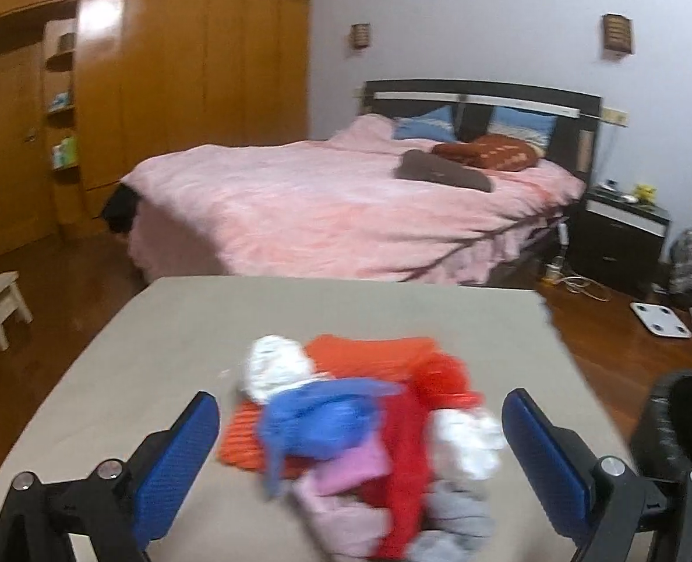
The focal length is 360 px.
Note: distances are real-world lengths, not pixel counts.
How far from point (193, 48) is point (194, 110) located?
22.56 inches

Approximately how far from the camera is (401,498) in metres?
0.17

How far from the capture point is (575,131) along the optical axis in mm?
1667

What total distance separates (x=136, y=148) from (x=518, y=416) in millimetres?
3124

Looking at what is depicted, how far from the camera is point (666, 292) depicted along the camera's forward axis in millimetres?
1411

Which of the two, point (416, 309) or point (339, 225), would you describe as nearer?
point (416, 309)

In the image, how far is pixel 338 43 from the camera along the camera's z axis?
285.4cm

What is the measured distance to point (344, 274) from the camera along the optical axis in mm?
650

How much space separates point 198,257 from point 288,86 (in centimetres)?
304.3

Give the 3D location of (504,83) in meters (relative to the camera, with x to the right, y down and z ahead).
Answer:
(1.022, -1.310, 1.924)

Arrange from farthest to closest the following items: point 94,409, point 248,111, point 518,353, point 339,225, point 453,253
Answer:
point 248,111 → point 453,253 → point 339,225 → point 518,353 → point 94,409

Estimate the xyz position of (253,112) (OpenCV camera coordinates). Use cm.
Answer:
(-88.4, -158.6, 302.9)

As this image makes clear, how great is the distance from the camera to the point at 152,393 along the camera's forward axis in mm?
296

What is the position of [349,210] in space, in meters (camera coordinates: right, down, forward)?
(0.008, -0.151, 0.760)

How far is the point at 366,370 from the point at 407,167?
1.04 m

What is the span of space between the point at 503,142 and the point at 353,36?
1.89 meters

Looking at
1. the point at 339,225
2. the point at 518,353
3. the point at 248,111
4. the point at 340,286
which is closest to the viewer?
the point at 518,353

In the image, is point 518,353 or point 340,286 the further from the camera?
point 340,286

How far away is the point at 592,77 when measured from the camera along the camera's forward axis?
150.3 centimetres

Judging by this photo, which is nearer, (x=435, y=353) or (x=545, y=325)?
(x=435, y=353)

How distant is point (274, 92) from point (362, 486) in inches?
140.95

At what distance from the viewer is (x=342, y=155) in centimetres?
169.1

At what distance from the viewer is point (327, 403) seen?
20.3 cm
